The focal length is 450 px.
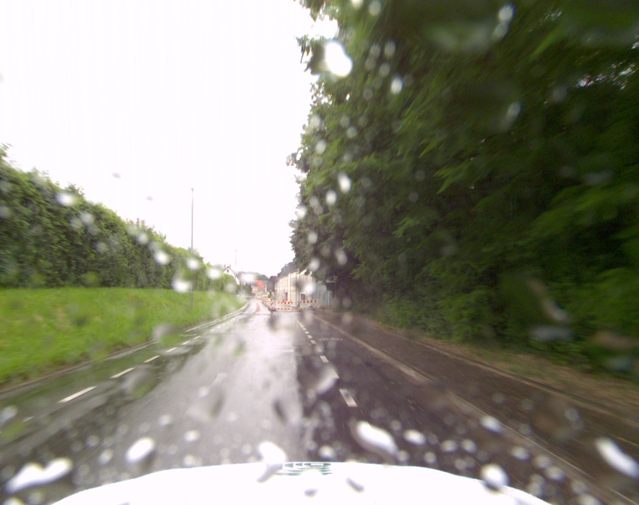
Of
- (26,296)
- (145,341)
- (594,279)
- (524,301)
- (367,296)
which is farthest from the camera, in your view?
(367,296)

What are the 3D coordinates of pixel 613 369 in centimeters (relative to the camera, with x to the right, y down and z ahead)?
(456, 184, 728)

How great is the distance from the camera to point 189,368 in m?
9.23

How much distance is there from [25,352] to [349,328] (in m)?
12.3

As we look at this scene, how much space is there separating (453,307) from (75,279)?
1483 centimetres

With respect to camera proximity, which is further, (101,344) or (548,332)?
(101,344)

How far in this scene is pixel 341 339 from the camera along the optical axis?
1559 cm

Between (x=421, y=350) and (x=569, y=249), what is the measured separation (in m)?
4.45

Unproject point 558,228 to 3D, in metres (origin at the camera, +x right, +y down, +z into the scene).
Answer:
(3.22, -0.30, 6.46)

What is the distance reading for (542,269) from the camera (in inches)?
326

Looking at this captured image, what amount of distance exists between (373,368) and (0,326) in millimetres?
7867

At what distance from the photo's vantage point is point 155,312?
19844 mm

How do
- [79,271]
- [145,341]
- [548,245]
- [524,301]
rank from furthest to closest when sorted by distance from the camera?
[79,271], [145,341], [524,301], [548,245]

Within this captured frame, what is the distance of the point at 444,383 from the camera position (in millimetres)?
7068

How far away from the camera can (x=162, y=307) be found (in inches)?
858

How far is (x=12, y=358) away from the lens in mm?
7826

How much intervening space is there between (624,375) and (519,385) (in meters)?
1.60

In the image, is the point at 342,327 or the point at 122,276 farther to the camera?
the point at 122,276

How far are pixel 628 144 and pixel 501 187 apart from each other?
252 cm

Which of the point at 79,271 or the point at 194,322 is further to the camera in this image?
the point at 194,322

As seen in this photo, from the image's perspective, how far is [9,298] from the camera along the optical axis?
35.3 ft

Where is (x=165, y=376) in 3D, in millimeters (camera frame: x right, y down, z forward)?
(-2916, 2315, 8115)

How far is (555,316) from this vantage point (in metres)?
8.01
